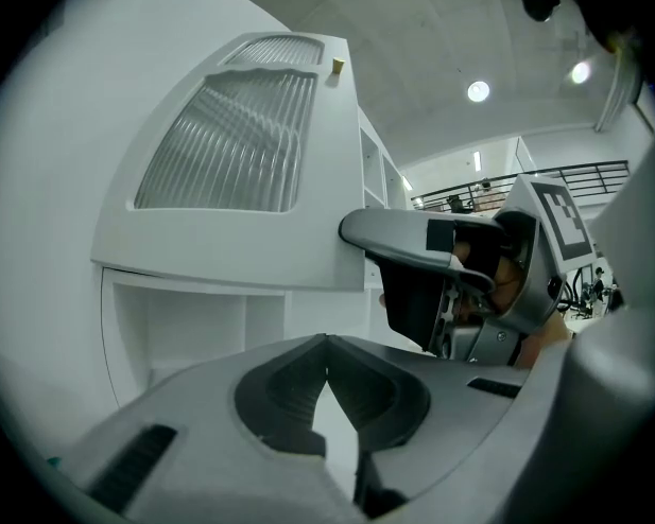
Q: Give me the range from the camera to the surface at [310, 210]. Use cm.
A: ~12.8 cm.
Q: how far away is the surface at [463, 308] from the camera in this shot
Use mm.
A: ~102 mm.
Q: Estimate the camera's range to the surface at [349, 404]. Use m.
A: ~0.083 m.
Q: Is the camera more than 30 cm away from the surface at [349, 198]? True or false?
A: False.
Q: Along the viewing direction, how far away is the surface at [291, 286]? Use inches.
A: ~4.7 in.
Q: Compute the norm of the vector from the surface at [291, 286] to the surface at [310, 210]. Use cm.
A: ~6.4 cm.
